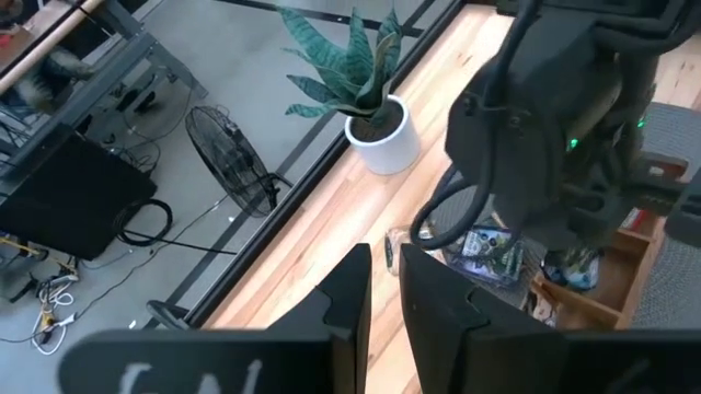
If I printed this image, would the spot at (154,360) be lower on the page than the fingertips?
Yes.
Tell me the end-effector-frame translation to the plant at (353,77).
It's 0.5 inches to the left, 1.9 inches up and 14.4 inches forward.
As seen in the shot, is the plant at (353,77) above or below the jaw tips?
In the shot, the plant at (353,77) is above the jaw tips.
